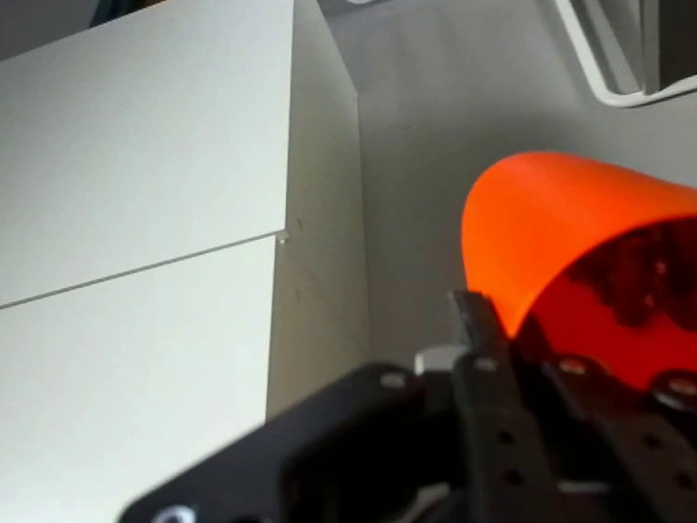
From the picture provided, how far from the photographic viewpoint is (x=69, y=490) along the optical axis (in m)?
0.65

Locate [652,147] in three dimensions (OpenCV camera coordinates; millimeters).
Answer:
(493, -184, 1078)

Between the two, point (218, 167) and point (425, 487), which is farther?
point (218, 167)

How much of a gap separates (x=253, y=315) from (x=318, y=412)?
0.62 m

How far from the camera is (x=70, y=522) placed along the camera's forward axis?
2.044 feet

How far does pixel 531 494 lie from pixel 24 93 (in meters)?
1.35

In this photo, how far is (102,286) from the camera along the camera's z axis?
825 millimetres

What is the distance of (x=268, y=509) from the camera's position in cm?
8.9

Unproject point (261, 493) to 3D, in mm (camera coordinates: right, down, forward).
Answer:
(-12, 32, 91)

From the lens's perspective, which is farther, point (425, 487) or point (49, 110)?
point (49, 110)

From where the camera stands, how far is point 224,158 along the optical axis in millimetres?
935

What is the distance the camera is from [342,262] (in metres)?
1.04

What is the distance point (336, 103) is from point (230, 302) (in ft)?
2.20

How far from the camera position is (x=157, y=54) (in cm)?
119.3

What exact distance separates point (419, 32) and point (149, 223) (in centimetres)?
94.2

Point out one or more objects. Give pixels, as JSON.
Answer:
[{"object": "cup", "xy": [588, 219]}]

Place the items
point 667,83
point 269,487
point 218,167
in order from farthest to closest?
point 667,83 > point 218,167 > point 269,487

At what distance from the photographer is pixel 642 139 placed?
1.10m
